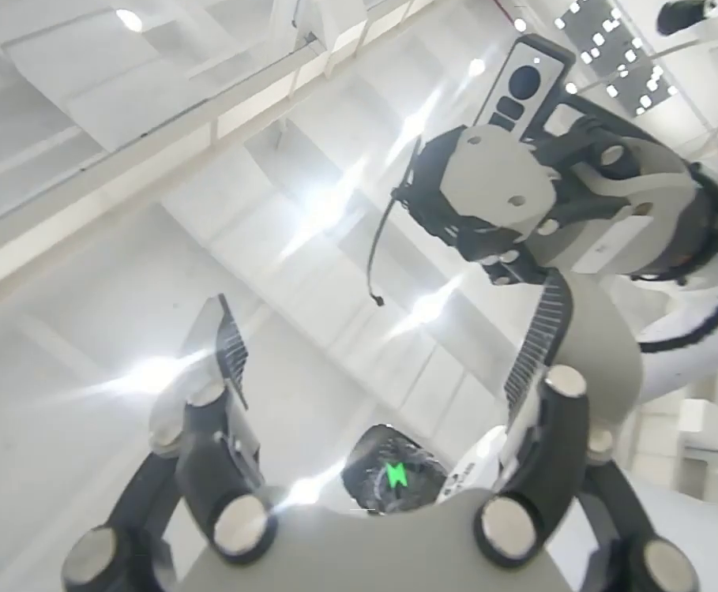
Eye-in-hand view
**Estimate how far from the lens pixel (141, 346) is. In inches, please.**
122.1

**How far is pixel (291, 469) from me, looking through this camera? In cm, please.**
332.4

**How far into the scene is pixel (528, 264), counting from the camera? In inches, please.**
8.0

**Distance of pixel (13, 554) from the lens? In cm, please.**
252.1

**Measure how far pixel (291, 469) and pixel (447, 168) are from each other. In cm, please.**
360.3

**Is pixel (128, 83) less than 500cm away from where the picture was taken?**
yes

